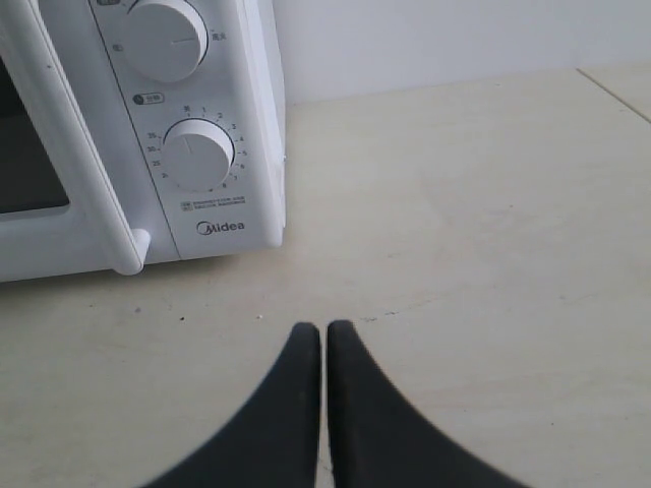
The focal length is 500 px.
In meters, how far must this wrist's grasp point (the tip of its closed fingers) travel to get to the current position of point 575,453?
0.211

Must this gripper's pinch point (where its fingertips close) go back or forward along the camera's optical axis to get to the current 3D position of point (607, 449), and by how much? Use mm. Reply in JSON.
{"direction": "forward", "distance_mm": 141}

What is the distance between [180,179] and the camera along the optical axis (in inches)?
13.16

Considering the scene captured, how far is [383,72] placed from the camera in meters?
0.653

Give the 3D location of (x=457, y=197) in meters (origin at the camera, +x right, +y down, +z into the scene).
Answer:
(0.122, -0.023, 0.458)

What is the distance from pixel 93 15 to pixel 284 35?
1.179 feet

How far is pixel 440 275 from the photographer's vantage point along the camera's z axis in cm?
37.8

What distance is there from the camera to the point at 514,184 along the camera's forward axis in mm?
466

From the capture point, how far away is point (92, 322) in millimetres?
378

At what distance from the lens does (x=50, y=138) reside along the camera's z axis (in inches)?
11.77

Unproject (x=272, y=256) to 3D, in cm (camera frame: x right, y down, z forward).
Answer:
(-4.3, 2.8, 41.8)

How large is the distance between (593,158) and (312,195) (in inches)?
10.74

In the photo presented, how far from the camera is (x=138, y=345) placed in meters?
0.354

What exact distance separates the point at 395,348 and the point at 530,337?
0.086m

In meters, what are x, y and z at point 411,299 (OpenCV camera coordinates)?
(0.063, 0.055, 0.361)

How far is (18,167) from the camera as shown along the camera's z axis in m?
0.441

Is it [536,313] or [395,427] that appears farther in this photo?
[536,313]

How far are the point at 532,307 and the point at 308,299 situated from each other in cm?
15.6

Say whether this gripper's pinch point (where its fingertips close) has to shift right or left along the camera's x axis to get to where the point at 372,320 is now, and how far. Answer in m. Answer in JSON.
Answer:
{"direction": "right", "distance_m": 0.035}

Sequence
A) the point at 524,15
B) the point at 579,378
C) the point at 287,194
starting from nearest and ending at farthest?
the point at 579,378 < the point at 287,194 < the point at 524,15

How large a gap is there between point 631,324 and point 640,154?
234 mm

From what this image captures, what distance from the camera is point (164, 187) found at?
35.2 centimetres

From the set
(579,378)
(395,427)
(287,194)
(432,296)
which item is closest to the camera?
(395,427)

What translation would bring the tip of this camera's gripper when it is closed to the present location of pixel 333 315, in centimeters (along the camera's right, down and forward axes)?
(0.7, 3.4, 23.6)

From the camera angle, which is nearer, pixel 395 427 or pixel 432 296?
pixel 395 427

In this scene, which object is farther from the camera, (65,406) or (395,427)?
(65,406)

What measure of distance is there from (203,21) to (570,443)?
30.4cm
